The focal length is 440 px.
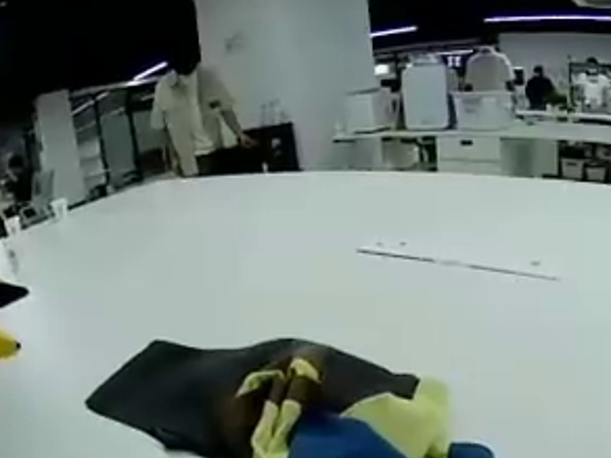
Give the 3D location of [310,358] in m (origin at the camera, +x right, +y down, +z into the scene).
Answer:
(0.003, 0.088, 0.291)

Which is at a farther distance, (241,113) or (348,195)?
(241,113)

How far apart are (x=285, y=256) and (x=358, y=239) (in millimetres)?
122

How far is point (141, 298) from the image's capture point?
0.603m

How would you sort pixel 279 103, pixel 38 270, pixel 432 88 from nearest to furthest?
pixel 38 270 < pixel 432 88 < pixel 279 103

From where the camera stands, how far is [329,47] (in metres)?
3.162

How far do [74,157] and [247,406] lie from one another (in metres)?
6.506

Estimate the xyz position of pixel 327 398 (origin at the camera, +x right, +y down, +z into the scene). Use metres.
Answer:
(0.012, 0.103, 0.254)

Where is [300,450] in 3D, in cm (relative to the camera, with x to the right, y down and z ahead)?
(-0.5, 12.0, 21.8)

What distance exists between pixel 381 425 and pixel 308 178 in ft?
3.910

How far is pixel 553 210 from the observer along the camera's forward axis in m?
0.737

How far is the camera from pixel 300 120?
3020 mm

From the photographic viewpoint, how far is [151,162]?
6.002m

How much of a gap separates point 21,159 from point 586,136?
20.587 ft

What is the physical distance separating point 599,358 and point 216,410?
12.43 inches

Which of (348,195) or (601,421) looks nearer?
(601,421)

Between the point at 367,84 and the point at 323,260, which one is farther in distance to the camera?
the point at 367,84

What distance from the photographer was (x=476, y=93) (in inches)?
88.46

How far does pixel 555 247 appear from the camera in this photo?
55.4 centimetres

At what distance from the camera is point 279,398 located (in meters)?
0.262

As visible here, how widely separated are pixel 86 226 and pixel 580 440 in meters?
1.375

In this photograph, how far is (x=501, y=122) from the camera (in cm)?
229.1

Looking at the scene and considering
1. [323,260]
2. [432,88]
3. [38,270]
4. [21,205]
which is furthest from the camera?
[21,205]
